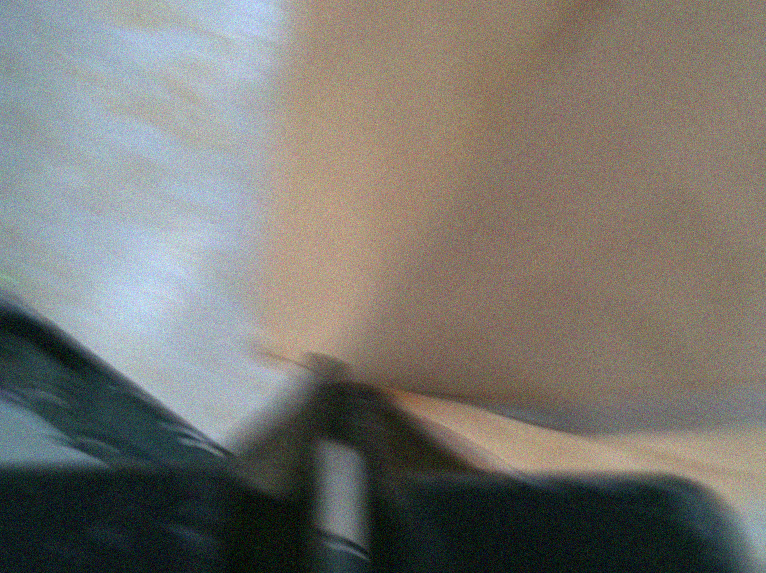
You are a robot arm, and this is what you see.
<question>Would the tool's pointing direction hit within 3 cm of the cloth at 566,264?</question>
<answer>no</answer>
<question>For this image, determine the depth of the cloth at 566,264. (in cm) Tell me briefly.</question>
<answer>Depth: 15.9 cm.</answer>
